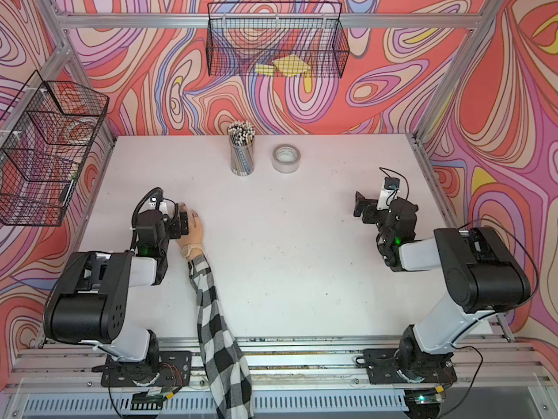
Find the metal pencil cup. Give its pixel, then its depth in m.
(242, 136), 0.985 m
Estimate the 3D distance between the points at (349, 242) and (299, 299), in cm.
23.8
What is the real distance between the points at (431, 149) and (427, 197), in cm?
23.7
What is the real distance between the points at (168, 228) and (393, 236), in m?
0.562
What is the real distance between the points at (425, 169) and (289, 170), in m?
0.491
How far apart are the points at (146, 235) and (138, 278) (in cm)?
12.8
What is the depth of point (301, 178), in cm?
112.9
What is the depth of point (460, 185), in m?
1.047
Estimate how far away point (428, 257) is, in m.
0.623
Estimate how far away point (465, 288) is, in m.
0.486
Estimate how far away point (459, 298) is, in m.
0.501
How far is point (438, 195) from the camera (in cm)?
109.4
